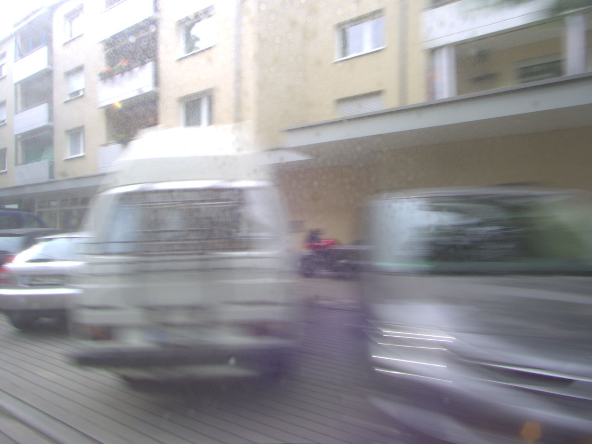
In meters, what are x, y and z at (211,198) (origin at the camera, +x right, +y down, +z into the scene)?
(-0.74, -0.20, 3.16)

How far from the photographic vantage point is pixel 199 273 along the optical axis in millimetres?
2776

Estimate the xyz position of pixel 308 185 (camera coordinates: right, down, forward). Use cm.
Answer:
(37, -102, 1073)

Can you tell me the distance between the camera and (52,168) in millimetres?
18771

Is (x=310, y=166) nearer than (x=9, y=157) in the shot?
Yes

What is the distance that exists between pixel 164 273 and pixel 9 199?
2489cm

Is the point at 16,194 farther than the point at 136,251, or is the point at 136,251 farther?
the point at 16,194

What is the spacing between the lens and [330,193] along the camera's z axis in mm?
10373

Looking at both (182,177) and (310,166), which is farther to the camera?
(310,166)

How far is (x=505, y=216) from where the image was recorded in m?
2.81

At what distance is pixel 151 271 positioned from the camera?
2.79m

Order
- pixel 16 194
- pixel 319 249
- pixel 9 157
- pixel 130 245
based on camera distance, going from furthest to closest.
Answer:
pixel 9 157 > pixel 16 194 > pixel 319 249 > pixel 130 245

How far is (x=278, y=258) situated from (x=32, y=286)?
407cm

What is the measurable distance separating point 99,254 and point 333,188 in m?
7.91

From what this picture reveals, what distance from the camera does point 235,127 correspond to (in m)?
3.45

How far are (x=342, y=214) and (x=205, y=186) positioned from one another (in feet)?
24.2

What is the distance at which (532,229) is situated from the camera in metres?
3.42

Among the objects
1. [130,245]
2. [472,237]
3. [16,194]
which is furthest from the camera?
[16,194]

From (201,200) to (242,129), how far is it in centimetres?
101

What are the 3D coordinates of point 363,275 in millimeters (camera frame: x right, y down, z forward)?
(515, 393, 2798)

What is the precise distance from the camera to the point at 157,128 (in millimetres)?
3525

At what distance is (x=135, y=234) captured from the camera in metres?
3.07

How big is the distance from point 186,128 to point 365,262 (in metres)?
2.04
